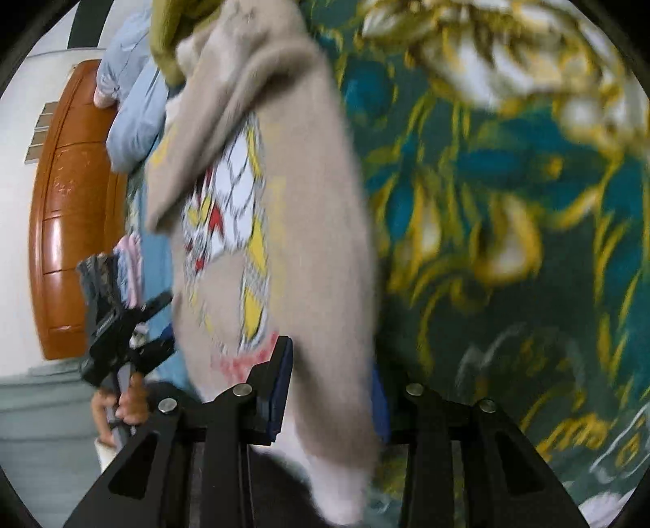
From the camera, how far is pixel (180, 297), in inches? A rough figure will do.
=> About 11 inches.
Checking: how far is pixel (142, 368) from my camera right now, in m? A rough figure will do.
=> It's roughly 0.25 meters from the lens.
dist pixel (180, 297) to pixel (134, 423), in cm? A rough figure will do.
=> Straight line: 18 centimeters.
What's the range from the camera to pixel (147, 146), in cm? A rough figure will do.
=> Close to 54 centimeters.
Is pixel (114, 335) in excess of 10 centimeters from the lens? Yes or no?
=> Yes.
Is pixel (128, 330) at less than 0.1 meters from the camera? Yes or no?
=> No.
